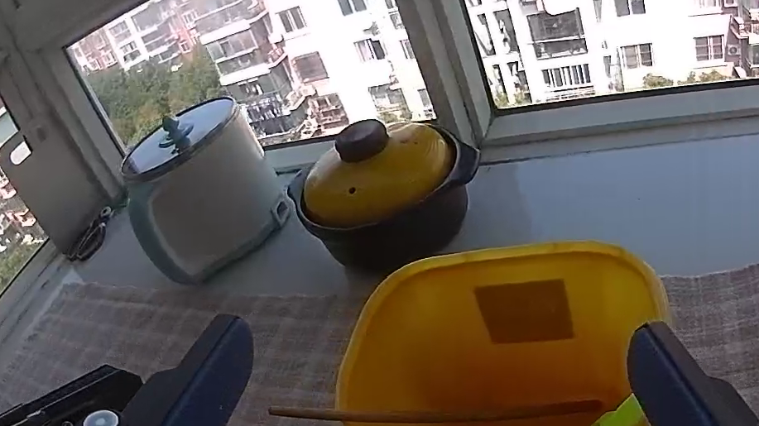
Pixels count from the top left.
**Question:** How far does the yellow lid extend at its longest?
A. 0.143 m
B. 0.036 m
C. 0.071 m
D. 0.018 m
**Answer:** A.

**Question:** Tell me the distance from the camera to the teal-and-white appliance.
A. 1.566 m
B. 1.086 m
C. 0.753 m
D. 0.522 m
**Answer:** D.

**Question:** For the log: distance between the teal-and-white appliance at (208, 197) and the yellow lid at (378, 171)?
A. 0.217 m
B. 0.359 m
**Answer:** A.

